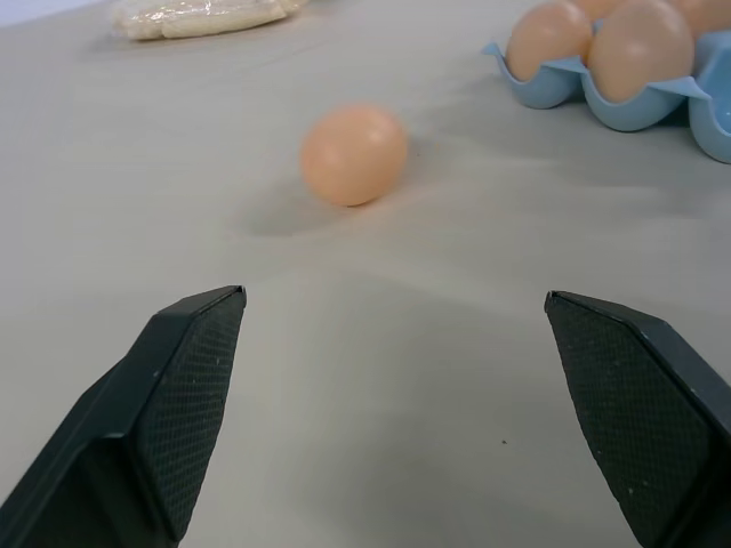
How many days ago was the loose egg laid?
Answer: Can't tell from the photo.
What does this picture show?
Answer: It shows an open gripper over a pale surface with a loose brown egg, a blue holder of eggs and a pale wrapped item.
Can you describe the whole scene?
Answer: A single brown egg lies on a pale, plain surface, with the two dark textured fingers of a gripper reaching in from the lower corners. At the upper right, more brown eggs sit in a light blue holder. Something pale in clear, shiny wrapping is partly visible at the top left.
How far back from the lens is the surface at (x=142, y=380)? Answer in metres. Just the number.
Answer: 0.06
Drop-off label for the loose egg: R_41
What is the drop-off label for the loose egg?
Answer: The drop-off label for the loose egg is R_41.
